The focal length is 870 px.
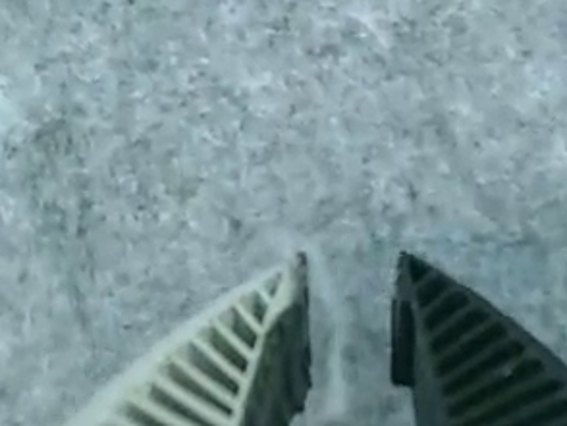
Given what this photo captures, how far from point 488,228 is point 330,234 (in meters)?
0.025

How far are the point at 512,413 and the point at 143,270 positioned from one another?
0.074 meters

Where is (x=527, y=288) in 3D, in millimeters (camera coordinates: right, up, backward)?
(38, -12, -134)

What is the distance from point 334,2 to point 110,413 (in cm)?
6.8

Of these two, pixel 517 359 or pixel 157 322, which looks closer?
pixel 517 359

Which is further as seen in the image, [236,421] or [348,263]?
[348,263]

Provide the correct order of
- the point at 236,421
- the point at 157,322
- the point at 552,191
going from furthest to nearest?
the point at 157,322
the point at 552,191
the point at 236,421

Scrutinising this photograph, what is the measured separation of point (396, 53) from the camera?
131 millimetres

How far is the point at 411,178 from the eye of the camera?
135 millimetres

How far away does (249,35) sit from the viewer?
0.446ft

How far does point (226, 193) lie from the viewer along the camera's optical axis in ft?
0.468

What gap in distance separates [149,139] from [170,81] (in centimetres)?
1.0

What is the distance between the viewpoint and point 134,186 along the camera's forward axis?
14.6cm

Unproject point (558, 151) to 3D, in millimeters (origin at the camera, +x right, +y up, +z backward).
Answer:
(42, 9, -128)

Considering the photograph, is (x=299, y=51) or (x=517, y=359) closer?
(x=517, y=359)

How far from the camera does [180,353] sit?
10.8 cm

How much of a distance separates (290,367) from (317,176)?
34mm

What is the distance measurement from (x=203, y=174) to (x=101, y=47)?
0.026 metres

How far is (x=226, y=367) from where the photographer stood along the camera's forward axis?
4.15 inches

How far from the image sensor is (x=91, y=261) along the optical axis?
0.151m

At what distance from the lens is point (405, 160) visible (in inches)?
5.28

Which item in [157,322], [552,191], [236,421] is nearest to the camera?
[236,421]

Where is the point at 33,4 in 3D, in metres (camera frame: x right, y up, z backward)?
(-0.040, 0.033, -0.144)
